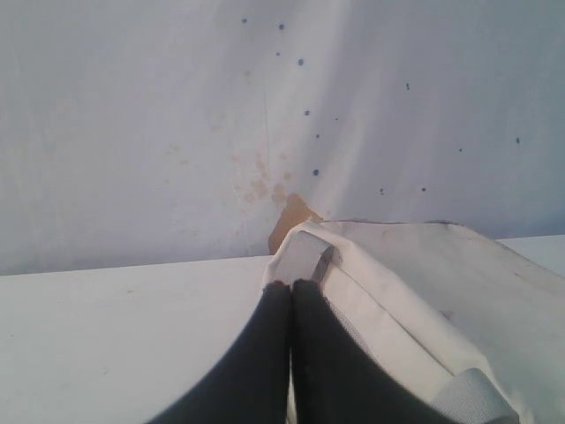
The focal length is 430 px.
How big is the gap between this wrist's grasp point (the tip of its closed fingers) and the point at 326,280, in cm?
28.8

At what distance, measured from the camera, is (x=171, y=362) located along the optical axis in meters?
0.490

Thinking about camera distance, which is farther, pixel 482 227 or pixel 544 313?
pixel 482 227

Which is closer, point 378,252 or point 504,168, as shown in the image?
point 378,252

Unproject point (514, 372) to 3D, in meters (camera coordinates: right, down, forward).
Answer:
(0.150, 0.116, 0.282)

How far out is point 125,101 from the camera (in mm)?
723

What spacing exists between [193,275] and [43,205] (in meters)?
0.311

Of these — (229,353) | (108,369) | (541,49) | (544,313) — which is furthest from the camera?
(541,49)

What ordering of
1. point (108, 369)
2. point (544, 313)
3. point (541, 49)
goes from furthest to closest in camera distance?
point (541, 49) > point (108, 369) > point (544, 313)

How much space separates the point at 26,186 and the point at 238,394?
2.726 ft

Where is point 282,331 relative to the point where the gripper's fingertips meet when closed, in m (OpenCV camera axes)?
(-0.001, -0.004, -0.031)

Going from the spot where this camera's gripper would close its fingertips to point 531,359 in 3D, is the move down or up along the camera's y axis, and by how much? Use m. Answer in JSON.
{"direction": "down", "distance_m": 0.080}

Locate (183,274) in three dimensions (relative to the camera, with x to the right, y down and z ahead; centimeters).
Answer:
(-16.0, 13.4, 71.4)

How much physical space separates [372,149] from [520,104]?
0.250 m

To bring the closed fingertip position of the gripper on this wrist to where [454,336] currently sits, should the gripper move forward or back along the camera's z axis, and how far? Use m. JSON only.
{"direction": "forward", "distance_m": 0.161}

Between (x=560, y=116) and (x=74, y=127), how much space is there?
812 mm

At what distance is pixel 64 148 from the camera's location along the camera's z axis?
2.456 ft

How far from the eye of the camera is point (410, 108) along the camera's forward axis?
28.41 inches

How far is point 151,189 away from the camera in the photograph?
0.771 metres

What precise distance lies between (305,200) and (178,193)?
0.736 ft

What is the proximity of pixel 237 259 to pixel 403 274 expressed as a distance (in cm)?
40.3

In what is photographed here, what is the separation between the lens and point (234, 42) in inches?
27.35

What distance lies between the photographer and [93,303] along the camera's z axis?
2.127ft

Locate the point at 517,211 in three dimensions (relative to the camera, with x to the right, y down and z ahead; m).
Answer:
(0.422, 0.034, 0.783)

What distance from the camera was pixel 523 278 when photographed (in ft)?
1.328

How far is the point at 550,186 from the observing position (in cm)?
76.9

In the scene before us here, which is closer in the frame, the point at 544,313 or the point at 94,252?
the point at 544,313
